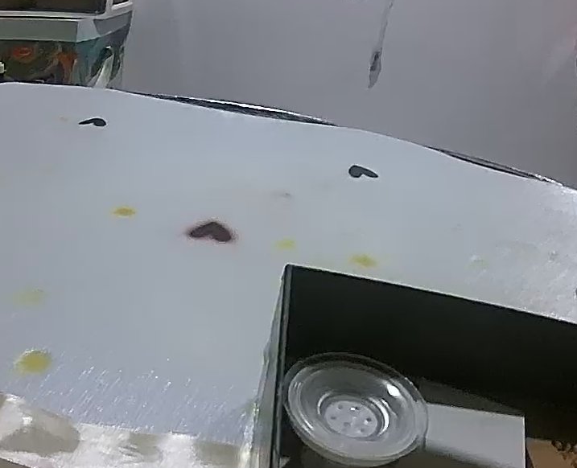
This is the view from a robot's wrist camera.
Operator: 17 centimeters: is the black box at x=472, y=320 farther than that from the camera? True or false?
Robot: true
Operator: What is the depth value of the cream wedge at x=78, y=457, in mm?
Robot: 205 millimeters
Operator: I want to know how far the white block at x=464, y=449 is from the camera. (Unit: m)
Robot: 0.214 meters
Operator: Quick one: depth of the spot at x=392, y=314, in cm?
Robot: 24.1 centimeters
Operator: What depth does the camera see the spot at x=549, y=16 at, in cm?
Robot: 119.8 centimeters
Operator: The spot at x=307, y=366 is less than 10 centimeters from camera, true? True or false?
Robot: false
